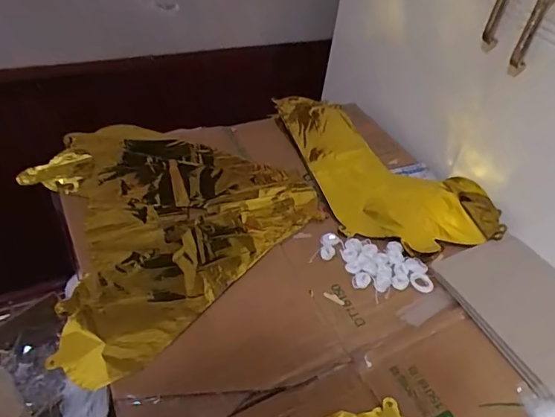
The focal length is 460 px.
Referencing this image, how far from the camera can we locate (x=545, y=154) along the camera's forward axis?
624 millimetres

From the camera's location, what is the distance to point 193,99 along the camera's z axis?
1244 mm

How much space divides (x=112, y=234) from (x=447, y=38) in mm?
798

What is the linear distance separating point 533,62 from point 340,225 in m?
0.330

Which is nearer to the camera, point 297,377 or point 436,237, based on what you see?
point 297,377

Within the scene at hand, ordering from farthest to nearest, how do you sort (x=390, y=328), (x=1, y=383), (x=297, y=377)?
(x=390, y=328), (x=297, y=377), (x=1, y=383)

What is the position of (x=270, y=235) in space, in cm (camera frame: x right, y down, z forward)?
(-1.0, 3.7, 63.2)

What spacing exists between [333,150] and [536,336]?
0.408 metres

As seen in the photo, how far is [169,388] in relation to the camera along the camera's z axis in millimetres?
476

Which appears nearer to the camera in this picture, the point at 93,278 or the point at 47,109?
the point at 93,278

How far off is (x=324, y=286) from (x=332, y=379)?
0.120 metres

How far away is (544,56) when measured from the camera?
1.929 feet

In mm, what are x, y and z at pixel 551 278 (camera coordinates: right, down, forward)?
(379, 96, 635)

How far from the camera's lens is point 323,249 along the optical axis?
0.624 m

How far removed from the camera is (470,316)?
0.573 meters

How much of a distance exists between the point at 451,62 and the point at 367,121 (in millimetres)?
267

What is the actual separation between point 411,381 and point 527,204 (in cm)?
32.6

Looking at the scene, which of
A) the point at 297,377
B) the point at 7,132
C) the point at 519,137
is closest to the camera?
the point at 297,377

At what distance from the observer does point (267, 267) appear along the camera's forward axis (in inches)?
23.32

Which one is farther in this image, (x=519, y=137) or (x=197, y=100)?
(x=197, y=100)

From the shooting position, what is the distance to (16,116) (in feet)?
3.822

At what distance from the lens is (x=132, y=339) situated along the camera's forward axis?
1.667ft

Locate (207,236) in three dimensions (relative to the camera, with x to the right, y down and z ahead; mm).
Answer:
(-95, 38, 623)
